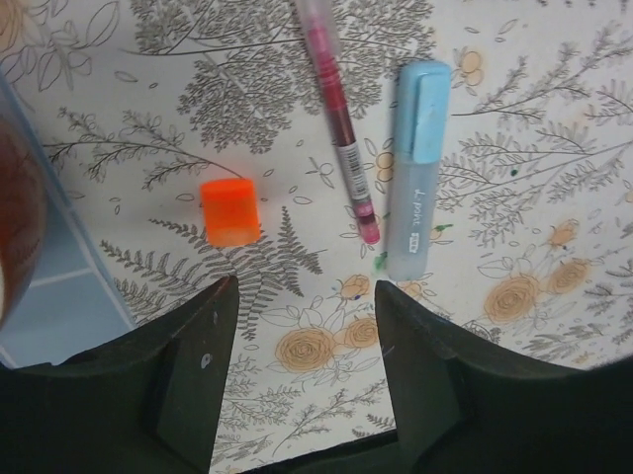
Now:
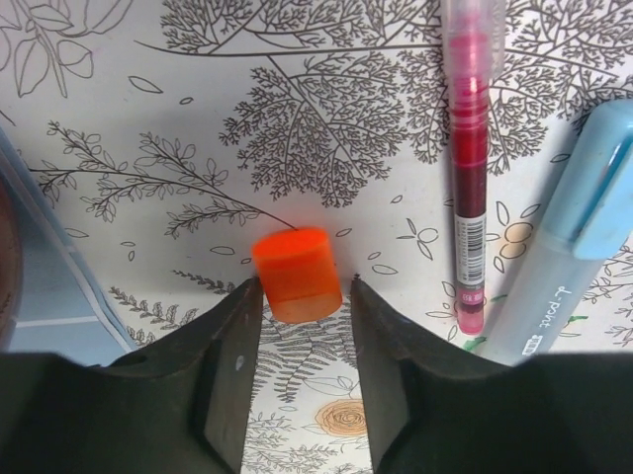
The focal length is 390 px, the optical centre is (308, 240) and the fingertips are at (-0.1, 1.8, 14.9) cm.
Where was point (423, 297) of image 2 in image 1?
[334, 221]
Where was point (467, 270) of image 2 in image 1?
[355, 187]
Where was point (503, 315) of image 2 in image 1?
[392, 227]
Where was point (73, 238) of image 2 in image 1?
[73, 199]
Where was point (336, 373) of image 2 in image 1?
[285, 303]
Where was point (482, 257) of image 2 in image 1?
[362, 176]
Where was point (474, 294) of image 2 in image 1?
[365, 207]
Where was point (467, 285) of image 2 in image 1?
[358, 200]
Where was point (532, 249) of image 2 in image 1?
[396, 170]
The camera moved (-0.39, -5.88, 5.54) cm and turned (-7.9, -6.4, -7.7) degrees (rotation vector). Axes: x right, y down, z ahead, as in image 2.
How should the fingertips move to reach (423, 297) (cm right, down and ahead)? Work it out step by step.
Same point in image 1: (334, 221)
Lens distortion: small
With the camera's turn undone = (334, 221) rotated by (7.9, 6.4, 7.7) degrees = (385, 173)
Shift in y = 173 - 297 = -124 px
Pixels from centre = 173 - 240 = -67 px
Depth = (focal length × move down - pixels from centre × move ahead) / shift = (390 × (-5.88) - (-67) × 5.54) / (-124) = (-2293.2 - (-371.18)) / (-124) = -1922.02 / (-124) = 15.5 cm
Right of the camera = (x - centre x) × depth / focal length = (423 - 308) × 15.5 / 390 = 4.6 cm
Down from the camera = (y - centre y) × depth / focal length = (297 - 240) × 15.5 / 390 = 2.3 cm
From the fingertips = (right, down, depth) - fingertips = (4.6, 2.3, 15.5) - (-0.1, 1.8, 14.9) = (4.7, 0.5, 0.6) cm
Between the fingers? maybe
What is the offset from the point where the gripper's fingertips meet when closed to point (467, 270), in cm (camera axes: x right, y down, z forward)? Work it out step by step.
Same point in image 1: (355, 187)
Lens distortion: small
With the camera's turn undone = (355, 187) rotated by (7.9, 6.4, 7.7) degrees = (413, 139)
Shift in y = 139 - 270 = -131 px
Pixels from centre = 139 - 240 = -101 px
Depth = (focal length × move down - pixels from centre × move ahead) / shift = (390 × (-5.88) - (-101) × 5.54) / (-131) = (-2293.2 - (-559.54)) / (-131) = -1733.66 / (-131) = 13.2 cm
Right of the camera = (x - centre x) × depth / focal length = (467 - 308) × 13.2 / 390 = 5.4 cm
Down from the camera = (y - centre y) × depth / focal length = (270 - 240) × 13.2 / 390 = 1.0 cm
From the fingertips = (right, down, depth) - fingertips = (5.4, 1.0, 13.2) - (-0.1, 1.8, 14.9) = (5.5, -0.8, -1.7) cm
Between the fingers? no
